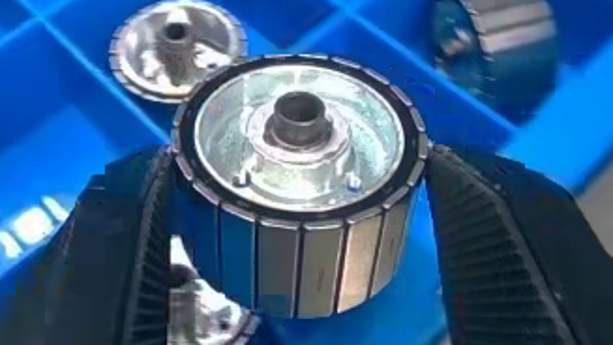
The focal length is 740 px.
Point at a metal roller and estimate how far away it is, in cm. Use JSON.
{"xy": [297, 149], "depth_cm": 9.9}
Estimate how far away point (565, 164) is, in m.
0.14
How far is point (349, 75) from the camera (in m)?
0.11
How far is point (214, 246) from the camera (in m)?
0.10
